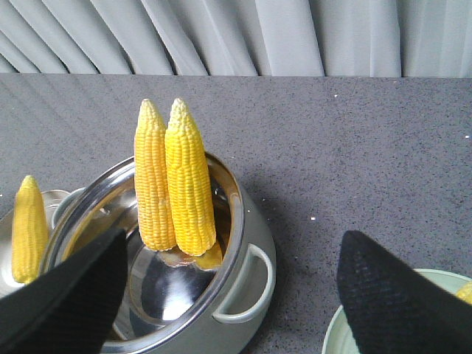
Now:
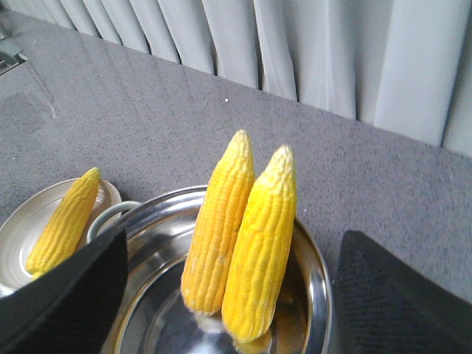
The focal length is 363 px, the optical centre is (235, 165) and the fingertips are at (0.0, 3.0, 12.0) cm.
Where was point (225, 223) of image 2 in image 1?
[155, 173]
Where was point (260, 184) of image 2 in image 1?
[168, 132]
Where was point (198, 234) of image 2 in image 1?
[139, 190]
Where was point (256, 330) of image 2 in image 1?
[204, 242]
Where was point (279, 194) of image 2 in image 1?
[183, 134]
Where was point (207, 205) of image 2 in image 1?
[138, 164]
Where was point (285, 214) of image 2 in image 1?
[193, 148]
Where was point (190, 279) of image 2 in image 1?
[145, 227]
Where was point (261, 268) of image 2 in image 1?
[190, 194]
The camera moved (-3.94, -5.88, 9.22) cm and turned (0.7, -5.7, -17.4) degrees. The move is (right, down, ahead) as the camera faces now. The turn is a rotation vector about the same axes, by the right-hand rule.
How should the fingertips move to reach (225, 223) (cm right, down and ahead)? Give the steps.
Same point in image 1: (155, 173)
Lens distortion: small
Without the rotation = (155, 173) rotated by (-0.7, 5.7, 17.4) degrees = (192, 159)
Shift in y = 159 − 223 = -64 px
Pixels from centre = 159 − 165 = -6 px
Depth = (focal length × move down − pixels from centre × move ahead) ÷ shift = (363 × (-5.88) − (-6) × 9.22) ÷ (-64) = (-2134.44 − (-55.32)) ÷ (-64) = -2079.12 ÷ (-64) = 32.5 cm
Right of the camera = (x − centre x) × depth ÷ focal length = (225 − 235) × 32.5 ÷ 363 = -0.9 cm
Down from the camera = (y − centre y) × depth ÷ focal length = (223 − 165) × 32.5 ÷ 363 = 5.2 cm
Offset = (right, down, depth) − fingertips = (-0.9, 5.2, 32.5) − (0.0, 3.0, 12.0) = (-0.9, 2.2, 20.5) cm
Between the fingers? no
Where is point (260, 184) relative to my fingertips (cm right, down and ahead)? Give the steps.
Same point in image 1: (168, 132)
Lens distortion: small
Without the rotation = (168, 132) rotated by (-0.7, 5.7, 17.4) degrees = (216, 124)
Shift in y = 124 − 184 = -60 px
Pixels from centre = 124 − 165 = -41 px
Depth = (focal length × move down − pixels from centre × move ahead) ÷ shift = (363 × (-5.88) − (-41) × 9.22) ÷ (-60) = (-2134.44 − (-378.02)) ÷ (-60) = -1756.42 ÷ (-60) = 29.3 cm
Right of the camera = (x − centre x) × depth ÷ focal length = (260 − 235) × 29.3 ÷ 363 = 2.0 cm
Down from the camera = (y − centre y) × depth ÷ focal length = (184 − 165) × 29.3 ÷ 363 = 1.5 cm
Offset = (right, down, depth) − fingertips = (2.0, 1.5, 29.3) − (0.0, 3.0, 12.0) = (2.0, -1.5, 17.3) cm
Between the fingers? no
